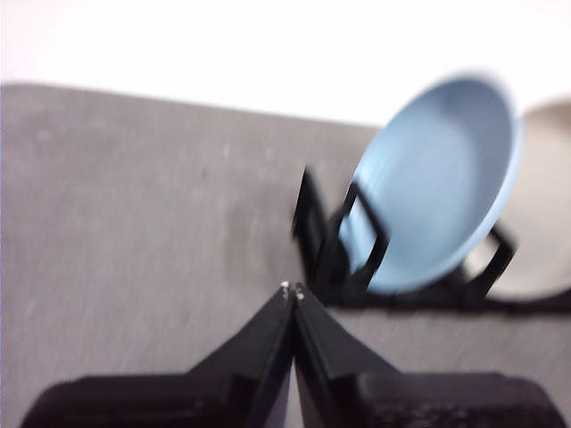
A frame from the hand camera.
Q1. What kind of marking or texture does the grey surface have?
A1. Faint, blurry speckles and smudges.

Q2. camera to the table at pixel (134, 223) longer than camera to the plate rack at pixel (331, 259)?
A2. yes

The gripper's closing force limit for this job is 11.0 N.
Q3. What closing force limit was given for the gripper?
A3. The closing force limit is 11.0 N.

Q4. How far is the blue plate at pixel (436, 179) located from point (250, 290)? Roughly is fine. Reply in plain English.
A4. Approximately 20 cm.

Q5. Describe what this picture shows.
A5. A blurry view over a black gripper shows a light blue plate and a pale plate standing in a black rack on a grey surface.

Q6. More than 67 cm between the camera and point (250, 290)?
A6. no

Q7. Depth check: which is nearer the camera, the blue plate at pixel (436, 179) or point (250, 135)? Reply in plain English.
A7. That's the blue plate at pixel (436, 179).

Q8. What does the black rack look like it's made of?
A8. It looks like it's made of plastic or painted metal.

